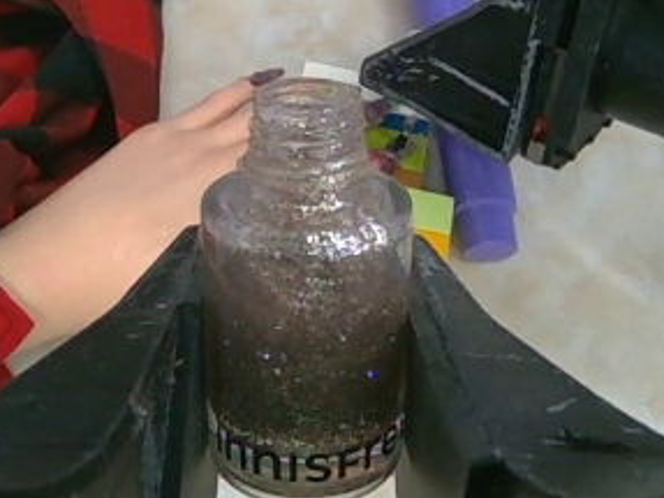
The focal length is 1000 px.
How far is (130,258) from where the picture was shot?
0.385m

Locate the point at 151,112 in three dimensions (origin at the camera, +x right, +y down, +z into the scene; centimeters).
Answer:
(-8.3, -6.3, 45.3)

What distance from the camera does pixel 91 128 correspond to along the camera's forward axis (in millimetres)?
438

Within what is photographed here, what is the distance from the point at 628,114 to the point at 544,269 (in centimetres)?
12.7

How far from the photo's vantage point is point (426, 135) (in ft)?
1.536

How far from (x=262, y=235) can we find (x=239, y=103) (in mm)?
344

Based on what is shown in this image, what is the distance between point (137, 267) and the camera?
1.269ft

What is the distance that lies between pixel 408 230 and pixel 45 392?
0.142 ft

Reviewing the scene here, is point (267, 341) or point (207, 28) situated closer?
point (267, 341)

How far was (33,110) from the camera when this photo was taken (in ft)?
1.321

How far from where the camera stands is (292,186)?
0.102 m

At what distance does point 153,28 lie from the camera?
478 mm

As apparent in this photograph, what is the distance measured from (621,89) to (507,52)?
45 mm

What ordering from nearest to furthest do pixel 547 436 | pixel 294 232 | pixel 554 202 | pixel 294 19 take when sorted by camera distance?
pixel 547 436
pixel 294 232
pixel 554 202
pixel 294 19

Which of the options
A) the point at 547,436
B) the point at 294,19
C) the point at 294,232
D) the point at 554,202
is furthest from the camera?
the point at 294,19

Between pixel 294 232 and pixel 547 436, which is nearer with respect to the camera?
pixel 547 436

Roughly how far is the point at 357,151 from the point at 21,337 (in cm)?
28.4

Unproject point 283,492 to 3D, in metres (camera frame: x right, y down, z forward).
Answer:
(-0.006, 0.027, 0.115)

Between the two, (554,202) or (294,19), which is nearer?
(554,202)

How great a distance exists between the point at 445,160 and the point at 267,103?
0.380 m

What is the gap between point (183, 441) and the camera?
9.4cm

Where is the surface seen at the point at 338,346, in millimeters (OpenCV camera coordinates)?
(1, 10, 107)

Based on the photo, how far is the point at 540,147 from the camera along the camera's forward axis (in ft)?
1.256
